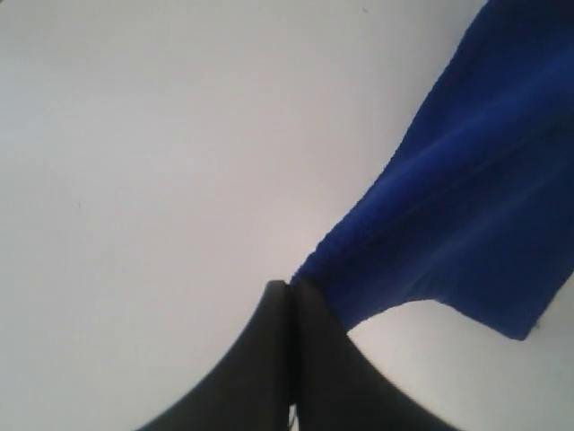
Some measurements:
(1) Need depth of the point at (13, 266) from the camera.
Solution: Somewhere near 54.9 cm.
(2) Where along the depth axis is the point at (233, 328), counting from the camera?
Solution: Around 41.2 cm.
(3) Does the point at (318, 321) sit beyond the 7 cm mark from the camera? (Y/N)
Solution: Y
